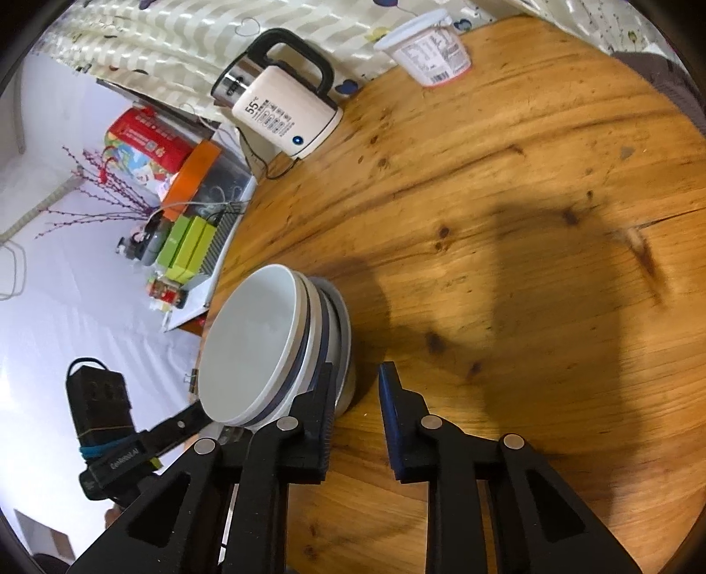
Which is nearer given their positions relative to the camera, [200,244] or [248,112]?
[248,112]

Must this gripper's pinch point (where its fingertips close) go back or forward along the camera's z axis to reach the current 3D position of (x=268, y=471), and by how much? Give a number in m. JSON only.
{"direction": "back", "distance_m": 0.073}

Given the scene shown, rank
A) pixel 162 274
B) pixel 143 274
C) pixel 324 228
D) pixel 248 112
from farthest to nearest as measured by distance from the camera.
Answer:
1. pixel 143 274
2. pixel 162 274
3. pixel 248 112
4. pixel 324 228

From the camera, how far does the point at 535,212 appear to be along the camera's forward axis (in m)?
0.13

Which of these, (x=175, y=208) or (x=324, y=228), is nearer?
(x=324, y=228)

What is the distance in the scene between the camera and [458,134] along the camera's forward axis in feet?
0.67

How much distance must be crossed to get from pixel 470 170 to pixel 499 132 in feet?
0.16

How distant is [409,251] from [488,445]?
15.3 cm

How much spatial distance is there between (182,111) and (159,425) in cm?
92.0

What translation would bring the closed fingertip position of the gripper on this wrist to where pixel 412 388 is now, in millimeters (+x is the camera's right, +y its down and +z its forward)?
(35, 16, 24)

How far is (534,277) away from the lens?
0.12m

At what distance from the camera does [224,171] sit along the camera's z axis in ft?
2.36

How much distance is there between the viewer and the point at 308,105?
1.274ft

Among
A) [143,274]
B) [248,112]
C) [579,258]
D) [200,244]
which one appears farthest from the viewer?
[143,274]

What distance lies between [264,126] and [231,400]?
0.47 metres

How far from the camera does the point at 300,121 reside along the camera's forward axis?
402mm

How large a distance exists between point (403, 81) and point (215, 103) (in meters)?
0.36

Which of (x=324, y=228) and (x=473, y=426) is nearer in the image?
(x=473, y=426)

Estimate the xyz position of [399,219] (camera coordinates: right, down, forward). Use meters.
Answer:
(0.039, -0.067, 0.216)

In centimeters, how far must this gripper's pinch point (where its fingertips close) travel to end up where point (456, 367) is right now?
5.7

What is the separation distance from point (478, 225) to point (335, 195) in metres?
0.20

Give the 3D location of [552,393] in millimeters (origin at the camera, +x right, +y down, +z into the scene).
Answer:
(95, 44, 97)

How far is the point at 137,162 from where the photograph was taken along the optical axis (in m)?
0.54

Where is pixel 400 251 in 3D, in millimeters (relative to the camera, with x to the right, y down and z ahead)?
(36, -37, 202)

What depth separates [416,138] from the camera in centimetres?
24.4

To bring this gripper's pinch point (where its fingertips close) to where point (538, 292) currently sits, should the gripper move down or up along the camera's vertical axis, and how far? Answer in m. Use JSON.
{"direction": "up", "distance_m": 0.041}

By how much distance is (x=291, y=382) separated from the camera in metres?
0.13
